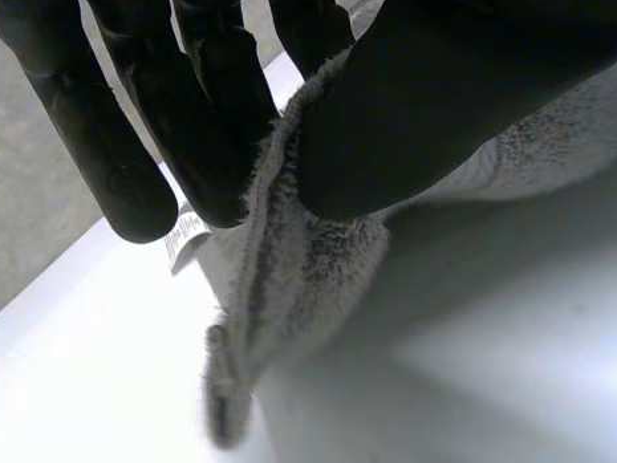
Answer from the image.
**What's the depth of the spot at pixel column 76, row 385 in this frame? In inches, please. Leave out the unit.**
14.0

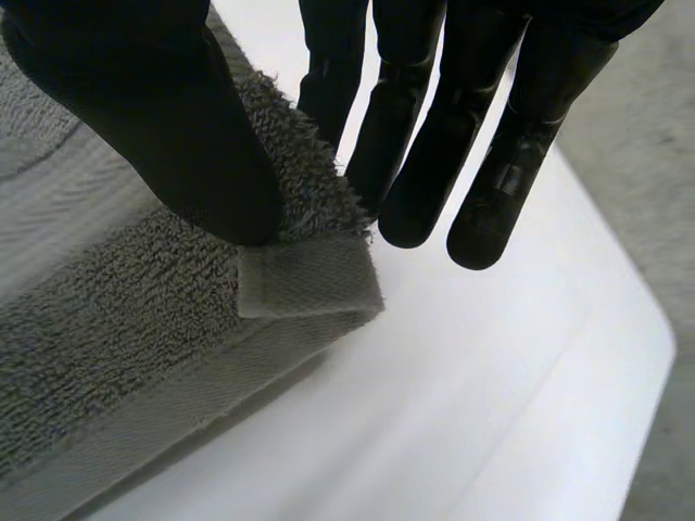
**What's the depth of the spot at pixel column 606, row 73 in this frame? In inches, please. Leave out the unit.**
20.5

